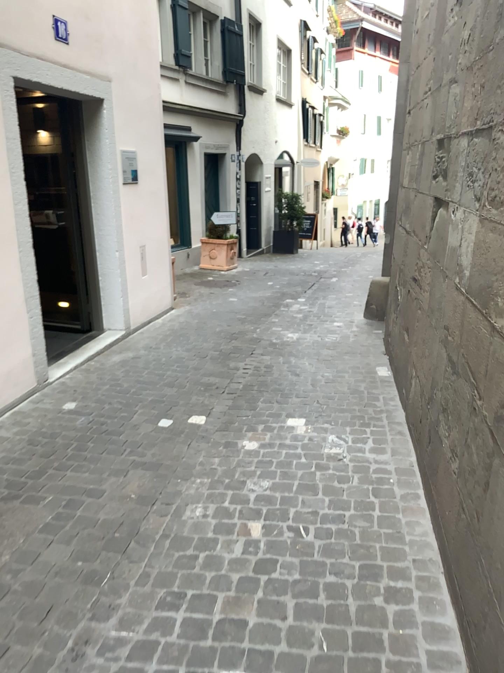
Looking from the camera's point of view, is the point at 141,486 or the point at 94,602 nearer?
the point at 94,602

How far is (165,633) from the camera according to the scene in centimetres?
189

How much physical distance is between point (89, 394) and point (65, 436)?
0.67 metres

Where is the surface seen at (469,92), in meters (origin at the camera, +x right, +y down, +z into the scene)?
(0.89, -0.97, 2.29)

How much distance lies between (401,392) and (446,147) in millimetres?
1647

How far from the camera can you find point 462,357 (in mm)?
2141

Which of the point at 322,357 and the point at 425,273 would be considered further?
the point at 322,357

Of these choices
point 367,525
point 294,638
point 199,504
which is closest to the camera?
point 294,638

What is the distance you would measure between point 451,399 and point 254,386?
211cm

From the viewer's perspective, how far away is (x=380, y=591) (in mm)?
2037

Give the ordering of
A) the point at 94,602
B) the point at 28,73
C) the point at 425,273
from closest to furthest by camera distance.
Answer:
the point at 94,602 < the point at 425,273 < the point at 28,73

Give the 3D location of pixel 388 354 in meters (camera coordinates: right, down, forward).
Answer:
(1.13, 0.21, 4.62)

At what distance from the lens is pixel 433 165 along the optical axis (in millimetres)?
3252

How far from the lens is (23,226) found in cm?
368

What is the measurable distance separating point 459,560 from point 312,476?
43.7 inches

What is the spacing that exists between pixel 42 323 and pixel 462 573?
405 centimetres

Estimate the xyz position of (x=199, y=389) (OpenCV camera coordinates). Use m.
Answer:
(-0.38, 0.44, 4.13)

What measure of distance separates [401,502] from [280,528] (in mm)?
580

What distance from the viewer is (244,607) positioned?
199cm

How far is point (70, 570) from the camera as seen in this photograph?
2.20 m

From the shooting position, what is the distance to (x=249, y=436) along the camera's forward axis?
11.0ft

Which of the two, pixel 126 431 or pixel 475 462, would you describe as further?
pixel 126 431

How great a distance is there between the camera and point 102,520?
2527mm
